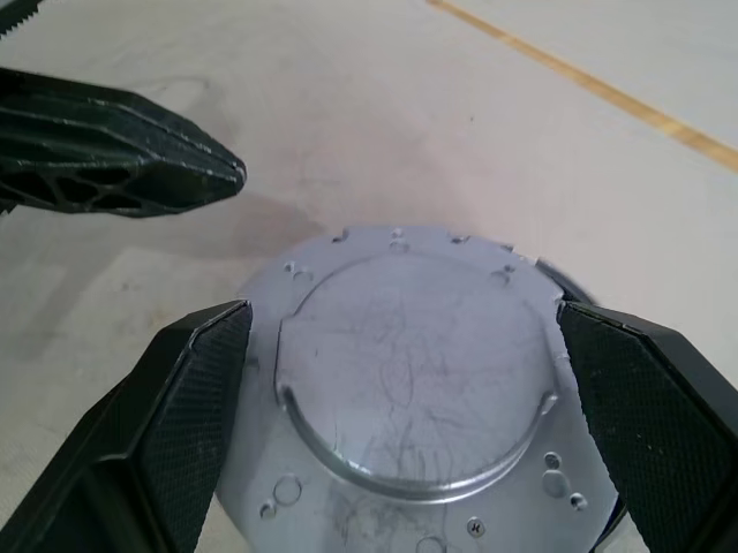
What's the depth to the lid at (422, 380)? Round it. Tell me briefly.
Roughly 0.09 metres from the viewpoint.
How far into the scene is the point at (467, 528), counting from the camera? Round it. Answer in a sentence.
I'd estimate 0.07 metres.
Check whether the point at (157, 137) lies at a greater depth than the point at (571, 59).
no
Are the camera and the point at (340, 427) more than 0.19 metres apart?
no
I want to know how far the point at (441, 493) is from the camera. Round it. Tell me briefly.
Somewhere near 0.08 metres.
